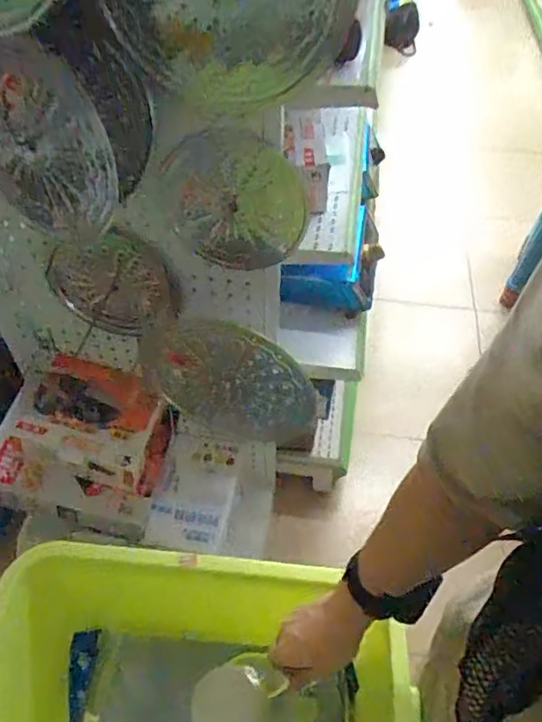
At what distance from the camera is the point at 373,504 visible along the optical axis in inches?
61.54

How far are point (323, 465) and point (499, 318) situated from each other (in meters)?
1.023

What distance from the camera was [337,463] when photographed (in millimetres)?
1518

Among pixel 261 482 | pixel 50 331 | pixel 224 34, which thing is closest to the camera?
pixel 224 34

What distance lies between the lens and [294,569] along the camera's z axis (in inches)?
28.70

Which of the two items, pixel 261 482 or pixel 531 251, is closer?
pixel 261 482

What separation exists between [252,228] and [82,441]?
1.886 feet

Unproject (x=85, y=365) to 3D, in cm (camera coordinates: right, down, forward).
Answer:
(-39.8, 1.0, 121.2)

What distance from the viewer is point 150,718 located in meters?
0.807

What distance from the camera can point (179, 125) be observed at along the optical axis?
0.737 m

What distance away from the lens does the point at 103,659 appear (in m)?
0.841

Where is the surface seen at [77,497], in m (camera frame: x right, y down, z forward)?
(-0.399, 0.281, 1.166)

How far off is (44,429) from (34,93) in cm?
68.8

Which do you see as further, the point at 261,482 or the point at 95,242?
the point at 261,482

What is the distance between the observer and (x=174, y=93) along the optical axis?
0.690 m

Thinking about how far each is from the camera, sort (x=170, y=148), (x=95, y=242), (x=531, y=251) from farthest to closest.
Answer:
(x=531, y=251) > (x=95, y=242) > (x=170, y=148)

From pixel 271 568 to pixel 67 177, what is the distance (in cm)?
59.0

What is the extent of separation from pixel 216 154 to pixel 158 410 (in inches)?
24.82

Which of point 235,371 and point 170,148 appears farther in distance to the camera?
point 235,371

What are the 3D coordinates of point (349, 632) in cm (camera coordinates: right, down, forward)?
(8.6, 29.7, 61.9)

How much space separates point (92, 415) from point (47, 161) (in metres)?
0.574

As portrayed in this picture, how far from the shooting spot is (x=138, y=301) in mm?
1017

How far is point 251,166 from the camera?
803 millimetres
